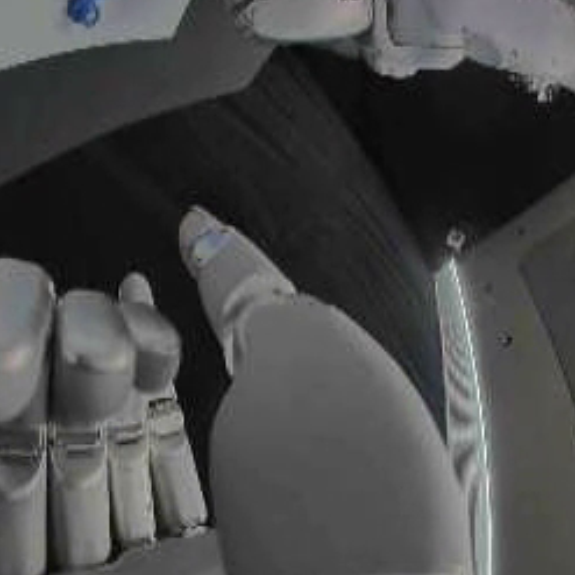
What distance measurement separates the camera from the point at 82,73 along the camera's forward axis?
237 millimetres

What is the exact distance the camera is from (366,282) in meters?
1.600

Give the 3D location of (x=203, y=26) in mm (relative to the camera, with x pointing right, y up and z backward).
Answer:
(-96, 293, -375)

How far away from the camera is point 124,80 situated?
0.309m

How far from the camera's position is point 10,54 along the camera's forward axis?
0.142 metres

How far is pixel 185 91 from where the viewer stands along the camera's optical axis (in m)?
0.474

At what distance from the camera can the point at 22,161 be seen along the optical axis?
22.7 cm

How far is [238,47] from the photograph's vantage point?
521 millimetres

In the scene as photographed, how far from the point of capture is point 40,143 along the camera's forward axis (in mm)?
239

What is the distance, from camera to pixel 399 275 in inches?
79.15

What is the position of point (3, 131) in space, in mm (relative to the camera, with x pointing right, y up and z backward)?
(-229, 121, -182)

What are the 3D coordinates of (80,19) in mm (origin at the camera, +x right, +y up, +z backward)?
(-137, 168, -169)
